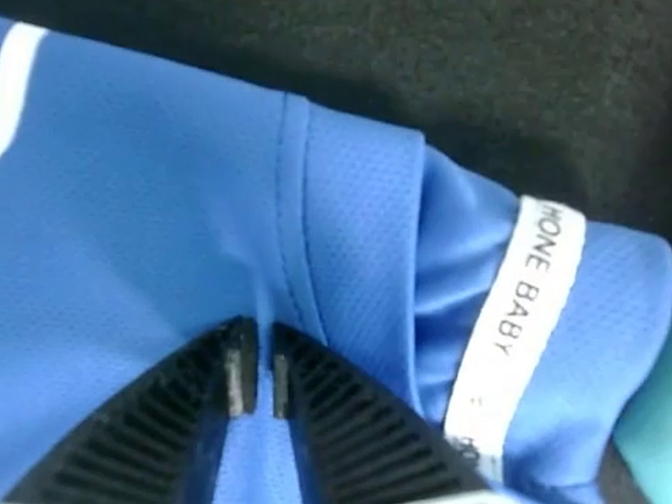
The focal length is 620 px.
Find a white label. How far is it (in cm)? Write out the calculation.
Pixel: (527, 296)
Edge pixels: (476, 324), (545, 348)
Size in the image = sqrt((545 - 476)^2 + (348 - 324)^2) = 73 px
Actual size ≈ 1.4 cm
Depth = focal length * actual size / size in the image = 620 * 1.4 / 73 = 11.9 cm
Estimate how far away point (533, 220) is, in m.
0.122
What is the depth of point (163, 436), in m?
0.096
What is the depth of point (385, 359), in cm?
12.4
